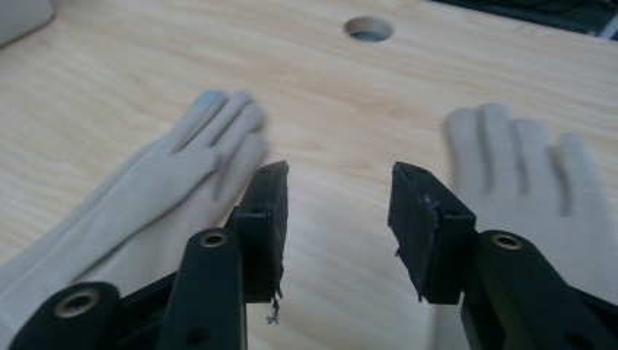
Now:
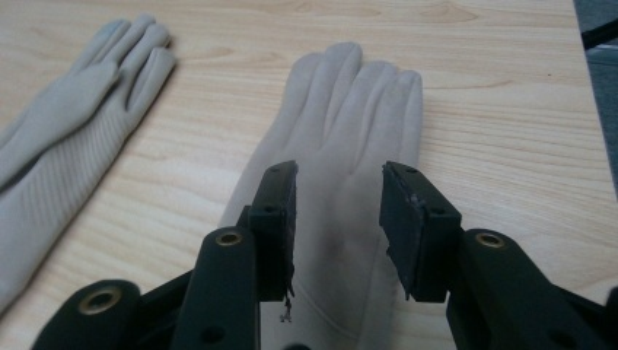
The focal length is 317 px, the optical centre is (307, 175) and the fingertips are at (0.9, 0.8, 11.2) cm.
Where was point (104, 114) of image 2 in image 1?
[193, 201]
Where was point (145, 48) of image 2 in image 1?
[240, 131]
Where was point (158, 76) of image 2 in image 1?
[250, 163]
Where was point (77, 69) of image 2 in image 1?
[173, 144]
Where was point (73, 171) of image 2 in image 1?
[159, 257]
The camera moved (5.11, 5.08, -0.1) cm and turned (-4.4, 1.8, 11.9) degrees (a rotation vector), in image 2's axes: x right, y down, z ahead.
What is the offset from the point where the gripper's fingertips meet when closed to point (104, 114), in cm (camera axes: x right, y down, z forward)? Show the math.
Match in image 1: (193, 201)
Lens distortion: small
Corrected for the turn = (193, 201) rotated by (4.4, -1.8, -11.9) degrees = (188, 201)
Shift in y = 201 − 114 = 87 px
Pixels from centre = 201 − 175 = 26 px
Depth = (focal length × move down − pixels from centre × move ahead) ÷ shift = (317 × 5.08 − 26 × (-0.1)) ÷ 87 = (1610.36 − (-2.6)) ÷ 87 = 1612.96 ÷ 87 = 18.5 cm
Right of the camera ≈ -12.0 cm
Down from the camera ≈ -3.6 cm
Offset = (right, down, depth) − fingertips = (-12.0, -3.6, 18.5) − (0.9, 0.8, 11.2) = (-12.9, -4.4, 7.3) cm
Between the fingers? no
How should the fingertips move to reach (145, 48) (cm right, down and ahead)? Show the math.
Match in image 1: (240, 131)
Lens distortion: small
Corrected for the turn = (240, 131) rotated by (4.4, -1.8, -11.9) degrees = (218, 122)
Shift in y = 122 − 48 = 74 px
Pixels from centre = 122 − 175 = -53 px
Depth = (focal length × move down − pixels from centre × move ahead) ÷ shift = (317 × 5.08 − (-53) × (-0.1)) ÷ 74 = (1610.36 − 5.3) ÷ 74 = 1605.06 ÷ 74 = 21.7 cm
Right of the camera ≈ -11.3 cm
Down from the camera ≈ -8.7 cm
Offset = (right, down, depth) − fingertips = (-11.3, -8.7, 21.7) − (0.9, 0.8, 11.2) = (-12.2, -9.5, 10.5) cm
Between the fingers? no
